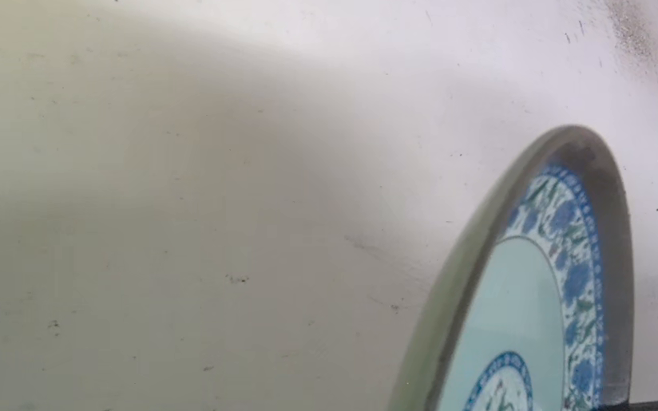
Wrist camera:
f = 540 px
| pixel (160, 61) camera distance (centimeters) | 20.8 |
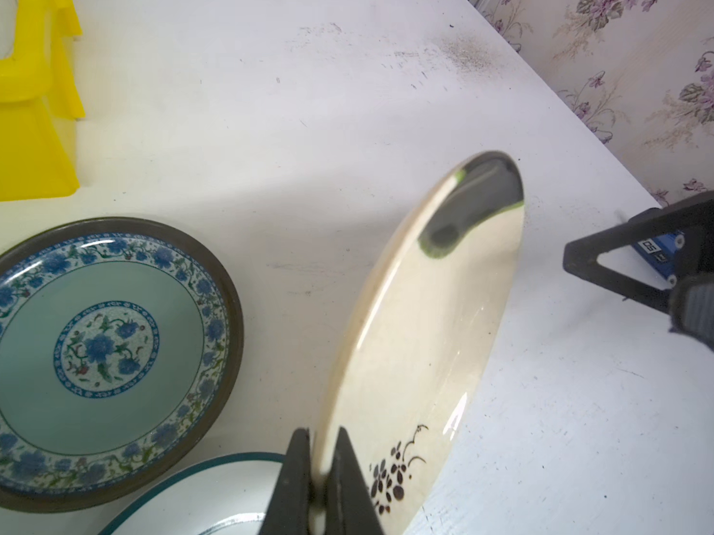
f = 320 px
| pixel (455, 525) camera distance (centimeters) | 21.6 |
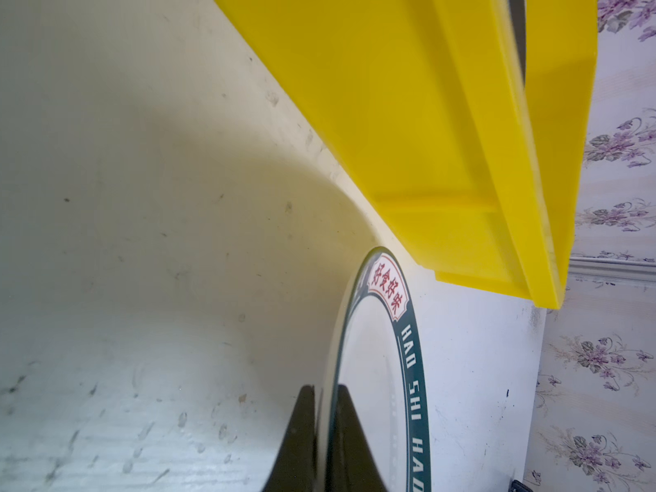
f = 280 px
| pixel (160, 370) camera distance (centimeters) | 11.0 |
